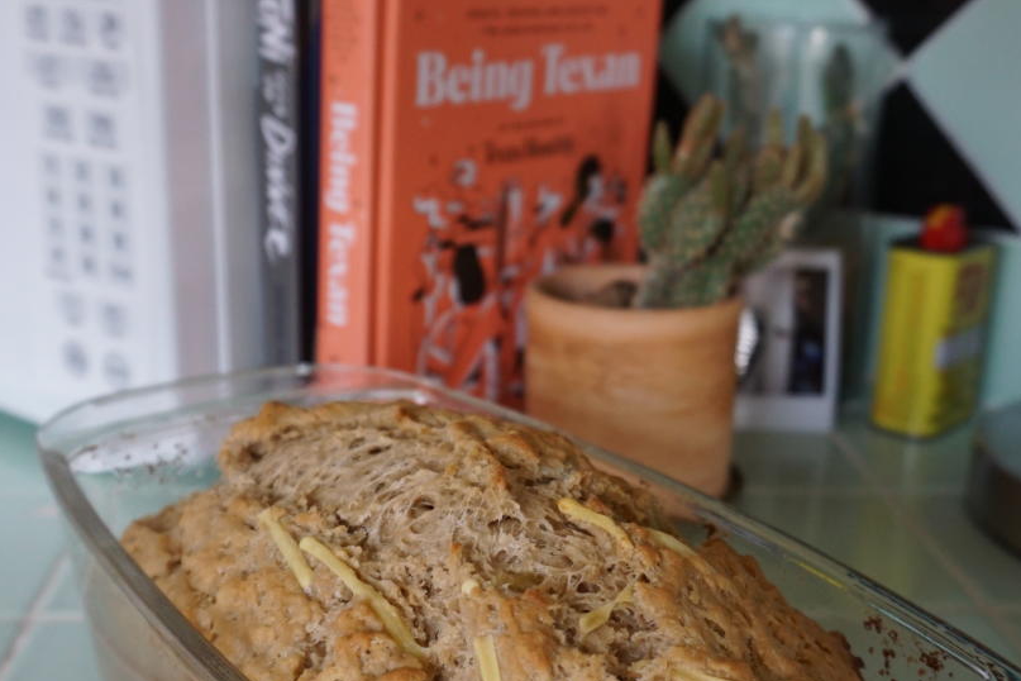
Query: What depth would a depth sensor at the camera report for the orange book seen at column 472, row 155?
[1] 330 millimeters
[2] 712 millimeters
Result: 2
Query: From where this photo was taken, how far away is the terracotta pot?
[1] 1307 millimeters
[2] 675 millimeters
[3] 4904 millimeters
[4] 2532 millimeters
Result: 2
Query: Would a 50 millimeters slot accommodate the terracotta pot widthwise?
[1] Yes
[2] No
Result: 2
